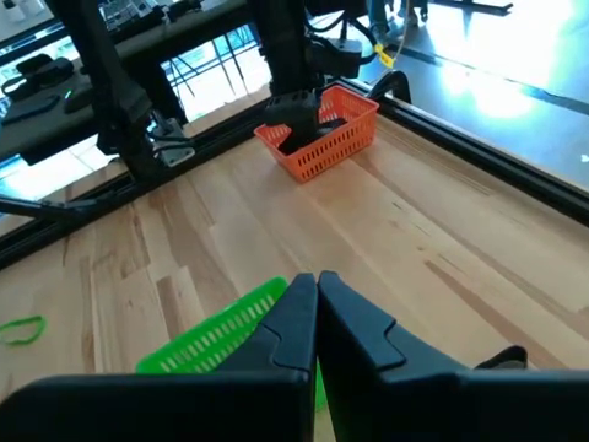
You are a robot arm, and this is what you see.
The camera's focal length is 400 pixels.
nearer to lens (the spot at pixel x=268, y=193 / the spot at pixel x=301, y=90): spot at pixel x=301, y=90
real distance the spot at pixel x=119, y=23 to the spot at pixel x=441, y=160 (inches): 32.0
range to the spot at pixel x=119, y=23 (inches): 35.9
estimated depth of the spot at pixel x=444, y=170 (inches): 19.4
